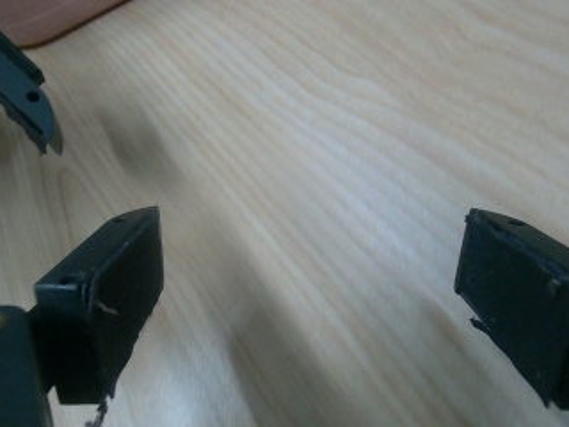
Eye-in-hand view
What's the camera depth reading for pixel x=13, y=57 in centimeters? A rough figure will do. 11 cm from the camera.
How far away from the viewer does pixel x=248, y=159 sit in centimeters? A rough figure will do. About 16 cm from the camera.
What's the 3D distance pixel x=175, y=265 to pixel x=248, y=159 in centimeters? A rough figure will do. About 5 cm apart.
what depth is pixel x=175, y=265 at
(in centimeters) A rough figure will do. Estimated at 14 cm.
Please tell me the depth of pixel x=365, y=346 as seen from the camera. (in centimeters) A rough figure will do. Looks like 11 cm.
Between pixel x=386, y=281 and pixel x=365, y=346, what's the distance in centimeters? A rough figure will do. Roughly 2 cm.
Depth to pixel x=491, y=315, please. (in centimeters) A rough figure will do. Maybe 8 cm.
